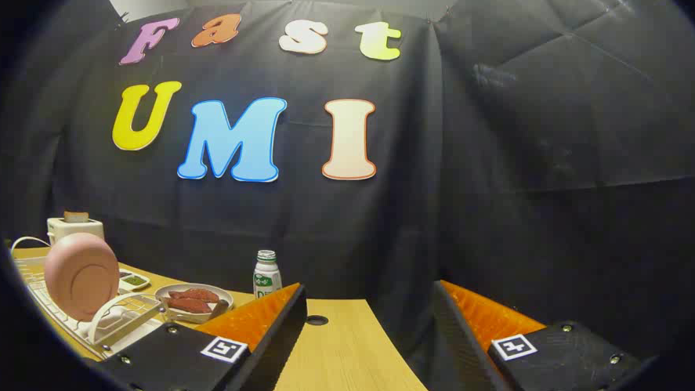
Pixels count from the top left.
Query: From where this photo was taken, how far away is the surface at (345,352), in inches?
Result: 13.2 inches
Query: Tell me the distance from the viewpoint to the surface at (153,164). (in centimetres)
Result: 65.8 centimetres
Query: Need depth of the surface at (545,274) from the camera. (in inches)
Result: 15.5 inches
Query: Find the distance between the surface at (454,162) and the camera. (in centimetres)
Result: 77.8 centimetres
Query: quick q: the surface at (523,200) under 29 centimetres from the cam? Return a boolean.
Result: false
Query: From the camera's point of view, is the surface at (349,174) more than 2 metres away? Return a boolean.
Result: false
